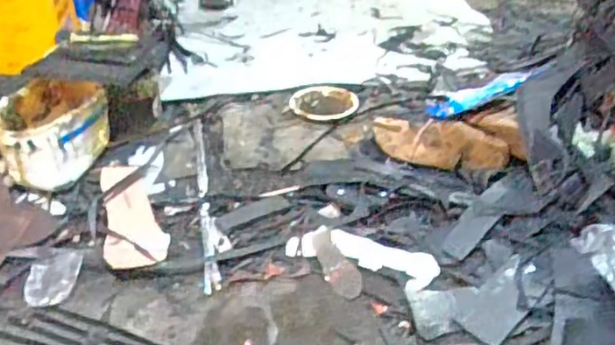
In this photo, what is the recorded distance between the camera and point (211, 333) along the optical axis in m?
0.802

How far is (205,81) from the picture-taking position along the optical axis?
4.329ft

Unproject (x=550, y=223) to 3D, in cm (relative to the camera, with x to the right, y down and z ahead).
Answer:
(36.5, 7.7, 91.1)

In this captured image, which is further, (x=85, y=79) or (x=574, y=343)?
(x=85, y=79)

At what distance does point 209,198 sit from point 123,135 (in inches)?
8.71

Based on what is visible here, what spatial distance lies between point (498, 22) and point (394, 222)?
1056mm

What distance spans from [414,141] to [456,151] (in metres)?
0.077

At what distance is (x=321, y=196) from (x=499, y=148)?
0.311 metres

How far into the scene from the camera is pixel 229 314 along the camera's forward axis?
0.831 metres

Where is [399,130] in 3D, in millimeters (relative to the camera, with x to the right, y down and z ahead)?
(170, -76, 1114)

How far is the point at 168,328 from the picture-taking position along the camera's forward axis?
2.638ft

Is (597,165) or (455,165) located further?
(455,165)

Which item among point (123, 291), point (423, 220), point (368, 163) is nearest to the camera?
point (123, 291)

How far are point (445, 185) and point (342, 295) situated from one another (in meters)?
0.286

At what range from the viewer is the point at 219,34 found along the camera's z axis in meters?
1.547

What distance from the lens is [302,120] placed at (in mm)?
1198

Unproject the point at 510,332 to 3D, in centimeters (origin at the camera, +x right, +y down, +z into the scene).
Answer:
(26.7, 21.1, 79.9)

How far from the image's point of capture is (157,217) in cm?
98.6

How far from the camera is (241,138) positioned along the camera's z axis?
45.05 inches

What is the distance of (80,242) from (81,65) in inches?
12.79

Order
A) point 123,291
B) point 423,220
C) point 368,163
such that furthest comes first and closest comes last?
point 368,163 → point 423,220 → point 123,291

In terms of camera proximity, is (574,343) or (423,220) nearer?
(574,343)

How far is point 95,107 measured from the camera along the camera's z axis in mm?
1001
